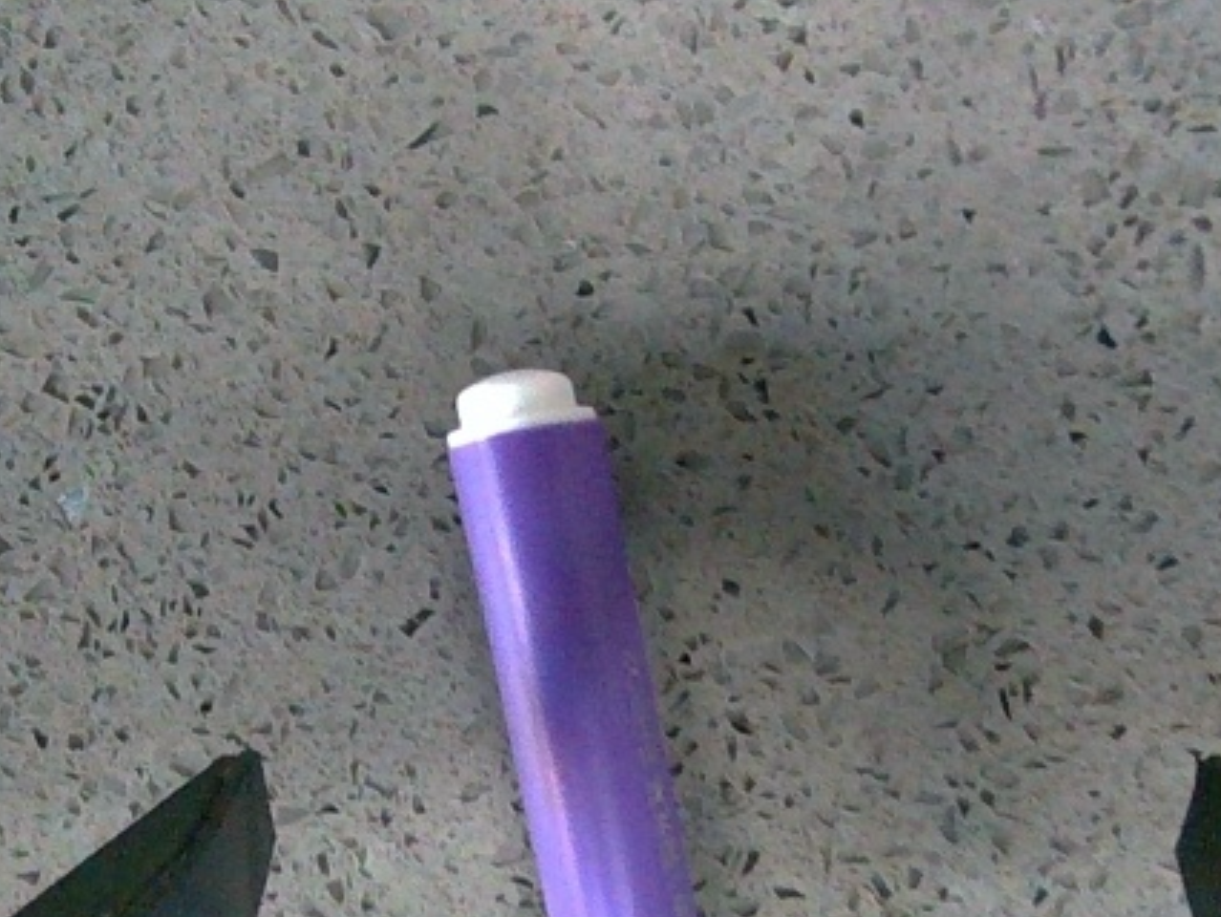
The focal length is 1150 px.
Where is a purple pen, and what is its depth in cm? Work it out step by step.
Position in the image: (531, 457)
Endpoints: (528, 822), (671, 794)
Apparent size = sqrt((671 - 528)^2 + (822 - 794)^2) = 146 px
Actual size ≈ 1.5 cm
Depth = focal length * actual size / apparent size = 1150 * 1.5 / 146 = 11.8 cm
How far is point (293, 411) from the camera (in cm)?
12.6
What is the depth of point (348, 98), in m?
0.125
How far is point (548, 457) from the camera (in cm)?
11.4
